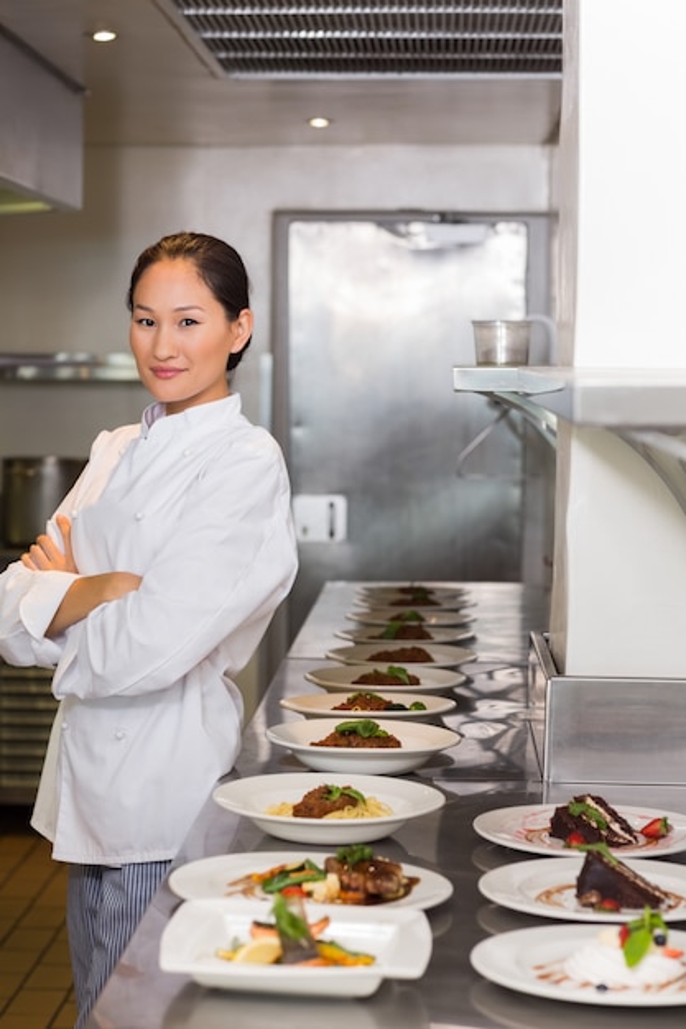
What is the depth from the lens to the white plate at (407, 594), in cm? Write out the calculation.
Edges: (359, 594), (468, 596)
True size parallel to the image plane ≈ 33.9 cm
Size in pixels = √((468 − 359)² + (596 − 594)²) = 109 px
Focal length ≈ 1520 px
Distance = focal length × true size / size in pixels = 1520 × 33.9 / 109 = 472.7 cm
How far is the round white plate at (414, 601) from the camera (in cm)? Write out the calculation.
Edges: (359, 601), (469, 601)
True size parallel to the image plane ≈ 32.6 cm
Size in pixels = 469 − 359 = 110 px
Distance = focal length × true size / size in pixels = 1520 × 32.6 / 110 = 450.5 cm
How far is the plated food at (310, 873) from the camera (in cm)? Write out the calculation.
Edges: (170, 873), (452, 884)
True size parallel to the image plane ≈ 33.1 cm
Size in pixels = √((452 − 170)² + (884 − 873)²) = 282 px
Distance = focal length × true size / size in pixels = 1520 × 33.1 / 282 = 178.4 cm
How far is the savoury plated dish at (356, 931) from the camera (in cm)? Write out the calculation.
Edges: (160, 942), (430, 957)
True size parallel to the image plane ≈ 27.3 cm
Size in pixels = √((430 − 160)² + (957 − 942)²) = 270 px
Distance = focal length × true size / size in pixels = 1520 × 27.3 / 270 = 153.7 cm
